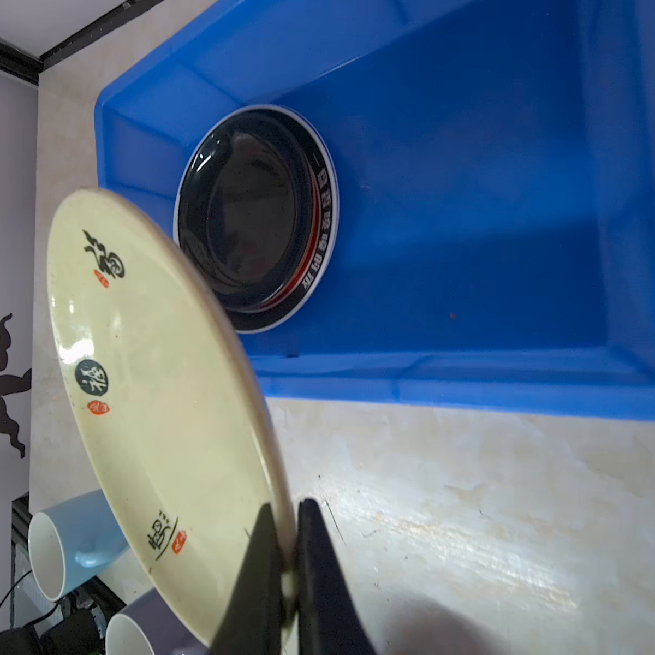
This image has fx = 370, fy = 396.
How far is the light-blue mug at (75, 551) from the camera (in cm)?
35.6
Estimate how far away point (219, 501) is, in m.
0.140
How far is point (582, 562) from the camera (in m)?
0.214
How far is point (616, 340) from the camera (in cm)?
20.2
